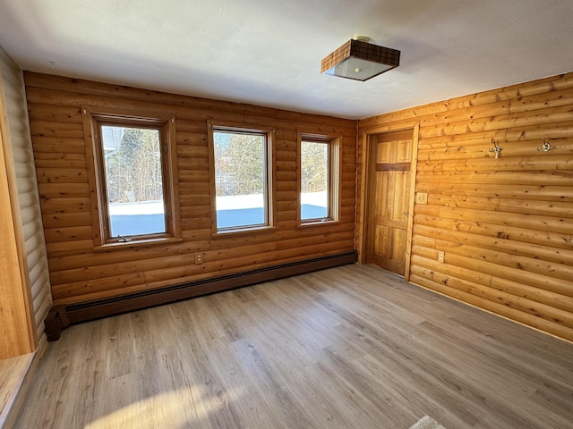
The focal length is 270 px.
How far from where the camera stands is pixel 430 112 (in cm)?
346

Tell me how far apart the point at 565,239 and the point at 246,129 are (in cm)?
348

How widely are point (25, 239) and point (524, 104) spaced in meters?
4.56

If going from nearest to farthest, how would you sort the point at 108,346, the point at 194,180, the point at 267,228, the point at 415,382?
the point at 415,382
the point at 108,346
the point at 194,180
the point at 267,228

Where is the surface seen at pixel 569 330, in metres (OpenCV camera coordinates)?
(2.53, 1.03, 2.44)

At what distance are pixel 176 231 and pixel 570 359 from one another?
12.6ft

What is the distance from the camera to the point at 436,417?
1.68m

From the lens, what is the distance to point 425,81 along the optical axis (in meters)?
2.65

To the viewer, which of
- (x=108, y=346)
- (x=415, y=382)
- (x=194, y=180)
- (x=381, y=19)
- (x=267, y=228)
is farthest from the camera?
(x=267, y=228)

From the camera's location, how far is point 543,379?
2018 millimetres

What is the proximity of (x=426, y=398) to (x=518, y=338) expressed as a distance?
54.6 inches

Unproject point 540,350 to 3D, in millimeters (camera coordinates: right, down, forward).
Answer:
(2172, 1168, 2344)

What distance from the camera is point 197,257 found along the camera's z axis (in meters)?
3.36

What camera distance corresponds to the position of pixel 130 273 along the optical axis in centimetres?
299

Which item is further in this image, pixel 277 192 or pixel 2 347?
pixel 277 192

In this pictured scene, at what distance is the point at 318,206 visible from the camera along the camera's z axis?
4512 mm

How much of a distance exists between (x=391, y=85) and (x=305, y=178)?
71.8 inches

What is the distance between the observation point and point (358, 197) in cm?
464

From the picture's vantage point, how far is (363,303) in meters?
3.21

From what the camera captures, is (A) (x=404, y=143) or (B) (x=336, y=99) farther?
(A) (x=404, y=143)

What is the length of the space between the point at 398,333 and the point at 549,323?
1408 millimetres

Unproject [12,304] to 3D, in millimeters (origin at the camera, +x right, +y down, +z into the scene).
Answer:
(-2023, 665, 2025)

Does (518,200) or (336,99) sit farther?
(336,99)
